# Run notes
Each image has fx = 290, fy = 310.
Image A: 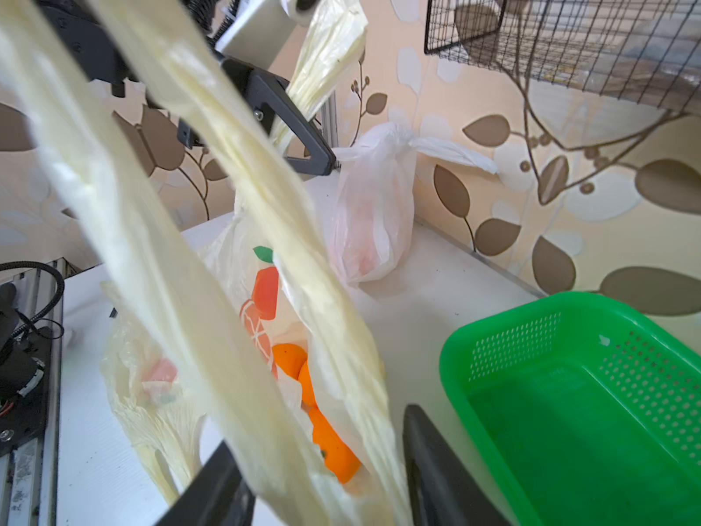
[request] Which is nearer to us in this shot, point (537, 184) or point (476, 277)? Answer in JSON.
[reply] {"estimate": "point (537, 184)"}
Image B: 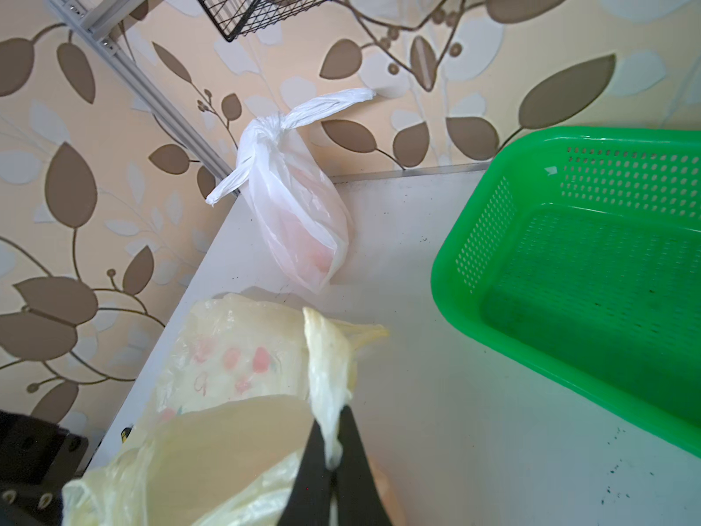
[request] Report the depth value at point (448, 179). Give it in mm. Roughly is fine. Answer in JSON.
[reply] {"estimate_mm": 529}
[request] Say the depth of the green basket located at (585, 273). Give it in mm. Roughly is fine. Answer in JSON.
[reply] {"estimate_mm": 370}
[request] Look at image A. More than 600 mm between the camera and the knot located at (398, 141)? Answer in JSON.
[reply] {"estimate": false}
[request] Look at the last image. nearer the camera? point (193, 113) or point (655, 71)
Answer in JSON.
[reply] {"estimate": "point (655, 71)"}
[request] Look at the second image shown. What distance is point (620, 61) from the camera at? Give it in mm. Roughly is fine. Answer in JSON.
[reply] {"estimate_mm": 367}
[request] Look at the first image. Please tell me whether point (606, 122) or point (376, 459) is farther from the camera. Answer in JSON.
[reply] {"estimate": "point (606, 122)"}
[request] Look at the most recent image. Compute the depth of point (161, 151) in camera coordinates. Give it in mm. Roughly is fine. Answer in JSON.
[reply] {"estimate_mm": 686}
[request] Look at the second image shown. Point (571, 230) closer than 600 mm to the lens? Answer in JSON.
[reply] {"estimate": true}
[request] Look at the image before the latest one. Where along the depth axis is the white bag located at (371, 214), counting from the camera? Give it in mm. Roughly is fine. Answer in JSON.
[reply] {"estimate_mm": 488}
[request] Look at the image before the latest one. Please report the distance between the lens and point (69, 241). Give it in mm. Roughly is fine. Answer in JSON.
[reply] {"estimate_mm": 633}
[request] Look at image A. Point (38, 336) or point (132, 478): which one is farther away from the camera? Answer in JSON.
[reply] {"estimate": "point (38, 336)"}
